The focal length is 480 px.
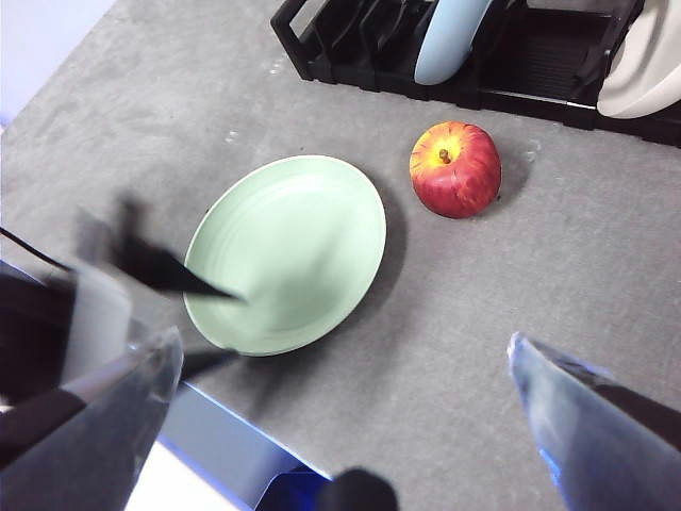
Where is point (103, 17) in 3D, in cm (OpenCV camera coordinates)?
(-41.7, -40.3, 81.9)

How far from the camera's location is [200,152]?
22.26 inches

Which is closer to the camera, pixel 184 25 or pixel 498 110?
pixel 498 110

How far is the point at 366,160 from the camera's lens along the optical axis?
1.545 feet

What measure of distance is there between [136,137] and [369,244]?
1.269 ft

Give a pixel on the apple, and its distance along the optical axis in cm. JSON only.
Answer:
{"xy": [457, 169], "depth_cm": 35.1}

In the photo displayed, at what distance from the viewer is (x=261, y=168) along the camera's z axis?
0.482m

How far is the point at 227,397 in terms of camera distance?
404mm

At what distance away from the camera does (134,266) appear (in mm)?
289

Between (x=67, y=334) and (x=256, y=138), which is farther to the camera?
(x=256, y=138)

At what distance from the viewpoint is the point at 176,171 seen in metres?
0.564

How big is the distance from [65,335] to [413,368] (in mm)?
228

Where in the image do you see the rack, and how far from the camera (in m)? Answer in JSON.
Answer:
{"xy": [532, 75], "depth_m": 0.438}

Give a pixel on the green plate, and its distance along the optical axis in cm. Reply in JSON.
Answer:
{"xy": [293, 250], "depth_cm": 45.2}

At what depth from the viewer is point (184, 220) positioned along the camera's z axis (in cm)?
52.2

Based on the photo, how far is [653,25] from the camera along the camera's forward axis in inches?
15.21

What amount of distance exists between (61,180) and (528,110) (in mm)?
579

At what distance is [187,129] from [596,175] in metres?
0.458

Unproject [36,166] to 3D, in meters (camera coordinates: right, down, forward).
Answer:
(-0.438, -0.123, 0.676)

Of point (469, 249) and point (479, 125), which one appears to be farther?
point (479, 125)
